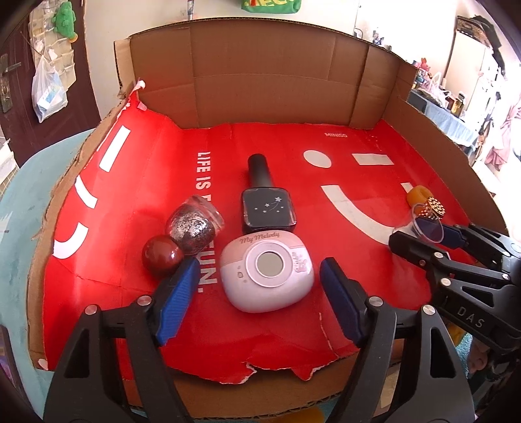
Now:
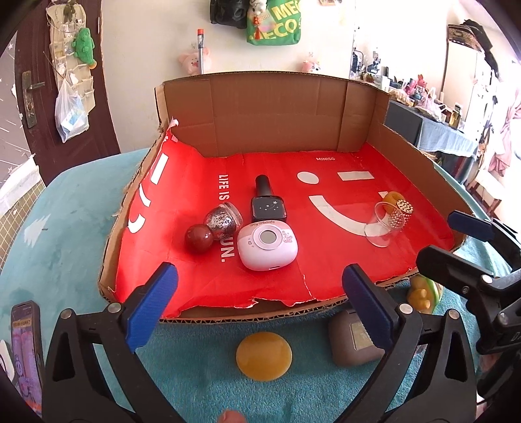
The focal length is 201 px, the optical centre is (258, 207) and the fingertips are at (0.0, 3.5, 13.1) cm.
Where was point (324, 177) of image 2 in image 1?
[337, 159]
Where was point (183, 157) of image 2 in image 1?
[151, 130]
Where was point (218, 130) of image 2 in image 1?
[198, 93]
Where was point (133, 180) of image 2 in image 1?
[65, 174]
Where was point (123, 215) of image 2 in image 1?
[48, 234]
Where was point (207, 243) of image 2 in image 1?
[175, 263]
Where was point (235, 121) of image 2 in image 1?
[222, 82]
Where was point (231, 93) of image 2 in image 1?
[218, 46]
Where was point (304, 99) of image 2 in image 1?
[313, 59]
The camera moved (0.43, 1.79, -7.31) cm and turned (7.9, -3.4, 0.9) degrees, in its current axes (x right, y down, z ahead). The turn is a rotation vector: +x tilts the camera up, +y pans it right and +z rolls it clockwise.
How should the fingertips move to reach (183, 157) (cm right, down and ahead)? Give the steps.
In image 1: (151, 130)
Lens distortion: too large to triangulate
Estimated depth ≈ 27.0 cm
Right of the camera ≈ -10.9 cm
Down from the camera ≈ -7.2 cm
Offset = (right, down, depth) - fingertips = (-10.9, -7.2, 27.0) - (0.0, 3.5, 13.1) = (-10.9, -10.7, 13.9) cm
Between the fingers? no
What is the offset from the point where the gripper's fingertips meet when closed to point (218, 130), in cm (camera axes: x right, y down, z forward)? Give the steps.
In image 1: (198, 93)
Lens distortion: too large to triangulate
Estimated depth ≈ 29.2 cm
Right of the camera ≈ -6.3 cm
Down from the camera ≈ -12.0 cm
Offset = (right, down, depth) - fingertips = (-6.3, -12.0, 29.2) - (0.0, 3.5, 13.1) = (-6.3, -15.5, 16.1) cm
Between the fingers? no
